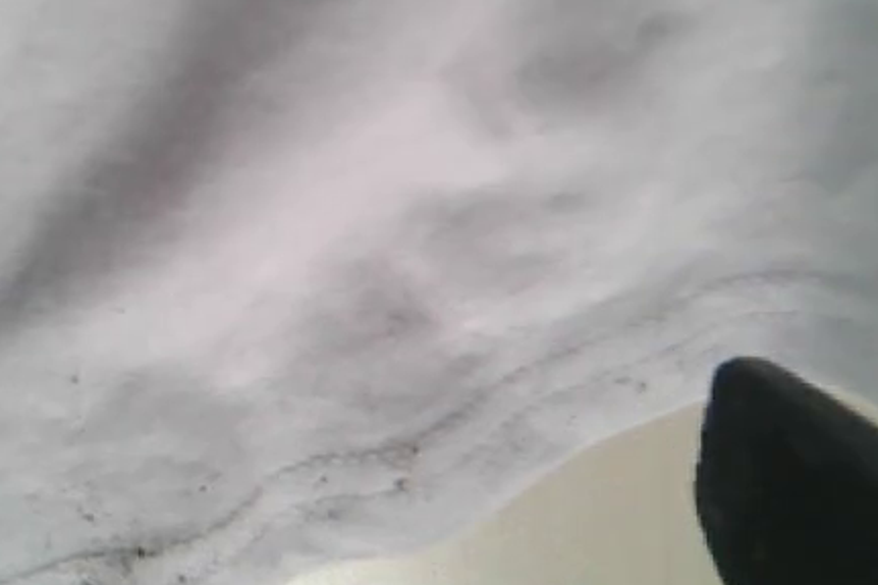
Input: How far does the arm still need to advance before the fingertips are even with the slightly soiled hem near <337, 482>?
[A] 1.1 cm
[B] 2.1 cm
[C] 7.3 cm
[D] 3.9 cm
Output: [B] 2.1 cm
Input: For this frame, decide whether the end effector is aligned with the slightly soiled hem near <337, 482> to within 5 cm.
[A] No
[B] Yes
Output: [B] Yes
